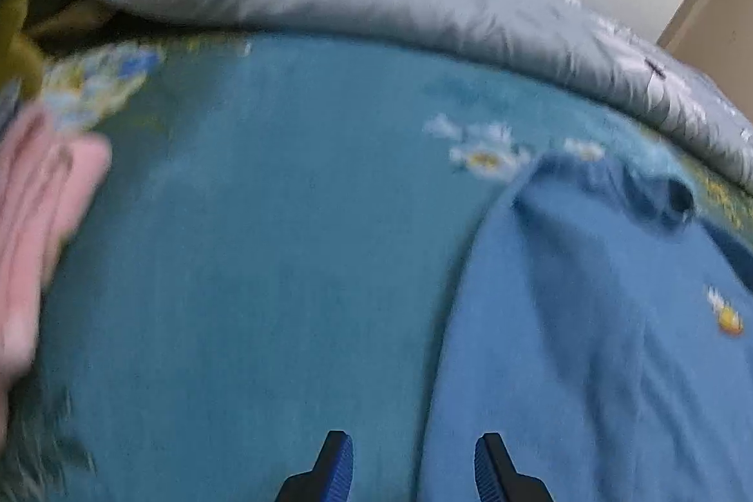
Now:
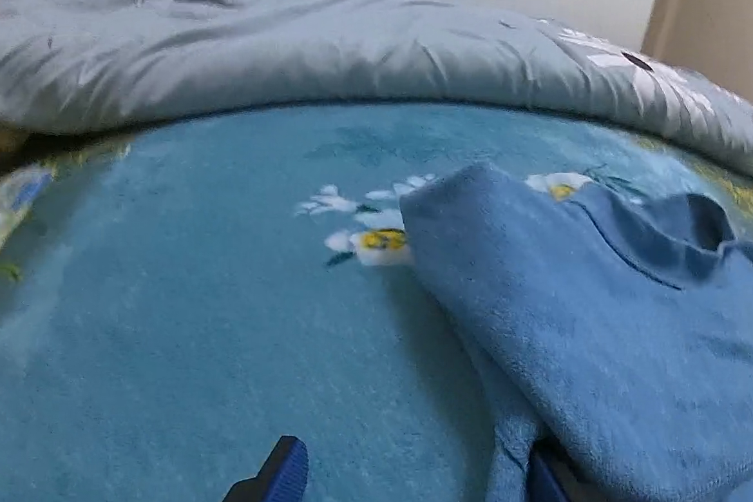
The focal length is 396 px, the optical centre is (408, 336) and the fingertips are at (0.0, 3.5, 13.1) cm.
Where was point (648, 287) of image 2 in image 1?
[634, 232]
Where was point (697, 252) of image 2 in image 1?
[669, 214]
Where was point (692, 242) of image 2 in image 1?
[667, 206]
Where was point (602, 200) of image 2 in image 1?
[618, 167]
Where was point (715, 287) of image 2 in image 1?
[677, 239]
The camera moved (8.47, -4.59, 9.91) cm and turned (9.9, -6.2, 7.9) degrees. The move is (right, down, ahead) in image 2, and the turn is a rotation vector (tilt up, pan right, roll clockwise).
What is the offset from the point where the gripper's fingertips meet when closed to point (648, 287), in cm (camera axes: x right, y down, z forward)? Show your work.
Same point in image 1: (634, 232)
Lens distortion: too large to triangulate
Depth ≈ 17.5 cm
Right of the camera ≈ 12.3 cm
Down from the camera ≈ -2.5 cm
From the fingertips = (right, down, depth) - fingertips = (12.3, -2.5, 17.5) - (0.0, 3.5, 13.1) = (12.3, -6.0, 4.4) cm
Is that point where the fingertips would close? no
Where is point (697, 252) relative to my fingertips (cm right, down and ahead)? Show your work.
Same point in image 1: (669, 214)
Lens distortion: too large to triangulate
Depth ≈ 18.8 cm
Right of the camera ≈ 17.4 cm
Down from the camera ≈ -5.1 cm
From the fingertips = (right, down, depth) - fingertips = (17.4, -5.1, 18.8) - (0.0, 3.5, 13.1) = (17.4, -8.6, 5.7) cm
Is that point where the fingertips would close? no
